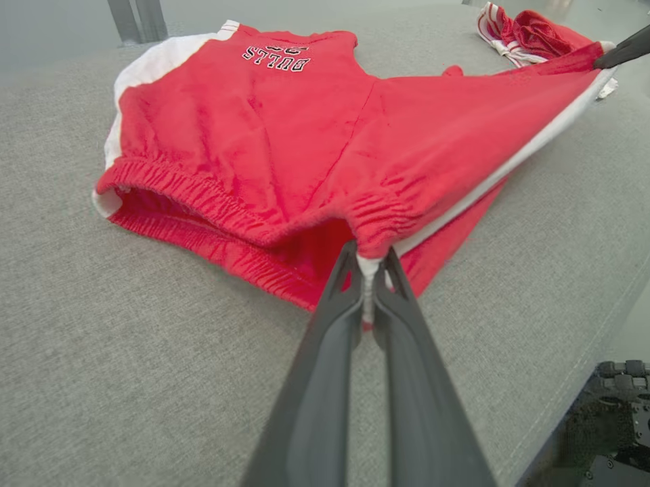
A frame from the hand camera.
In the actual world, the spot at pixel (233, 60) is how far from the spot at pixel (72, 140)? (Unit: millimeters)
142 mm

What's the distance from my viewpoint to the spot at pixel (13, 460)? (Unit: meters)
0.138 m

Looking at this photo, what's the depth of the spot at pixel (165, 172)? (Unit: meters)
0.190 m

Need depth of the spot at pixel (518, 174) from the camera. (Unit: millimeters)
267 mm

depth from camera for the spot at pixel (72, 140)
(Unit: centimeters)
23.7 cm

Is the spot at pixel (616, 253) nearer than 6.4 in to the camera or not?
No

